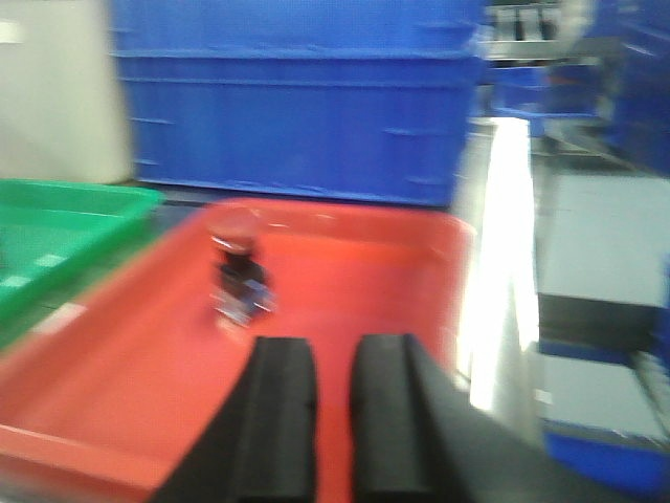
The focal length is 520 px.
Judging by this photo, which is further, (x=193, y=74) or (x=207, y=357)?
(x=193, y=74)

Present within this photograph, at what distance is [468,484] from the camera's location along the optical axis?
62 millimetres

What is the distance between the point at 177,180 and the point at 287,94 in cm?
19.1

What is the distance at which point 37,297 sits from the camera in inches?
15.74

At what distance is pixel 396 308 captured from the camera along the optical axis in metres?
0.39

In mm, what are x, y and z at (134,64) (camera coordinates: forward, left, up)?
(606, 232, 198)

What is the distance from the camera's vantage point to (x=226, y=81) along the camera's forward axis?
0.58 meters

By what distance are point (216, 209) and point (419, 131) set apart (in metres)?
0.22

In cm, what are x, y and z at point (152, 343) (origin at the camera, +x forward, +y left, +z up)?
(36.0, 12.6, -7.5)

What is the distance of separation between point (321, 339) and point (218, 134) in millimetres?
343

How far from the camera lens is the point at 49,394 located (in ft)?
1.02

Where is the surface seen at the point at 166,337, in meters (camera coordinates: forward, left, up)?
(0.365, 0.117, -0.072)

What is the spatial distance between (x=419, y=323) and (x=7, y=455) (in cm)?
25.6

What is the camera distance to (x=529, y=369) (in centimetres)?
31.0

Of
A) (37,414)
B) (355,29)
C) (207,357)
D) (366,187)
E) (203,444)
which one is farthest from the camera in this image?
(366,187)

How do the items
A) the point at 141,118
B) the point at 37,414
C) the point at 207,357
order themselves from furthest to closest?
the point at 141,118 > the point at 207,357 > the point at 37,414

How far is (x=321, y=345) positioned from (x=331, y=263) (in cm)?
11.1

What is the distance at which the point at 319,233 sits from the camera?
49.8cm

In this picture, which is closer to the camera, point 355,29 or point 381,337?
point 381,337

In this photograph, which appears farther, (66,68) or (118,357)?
(66,68)

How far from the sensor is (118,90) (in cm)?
63.9

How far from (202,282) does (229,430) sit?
361 millimetres

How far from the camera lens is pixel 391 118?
54.1 centimetres
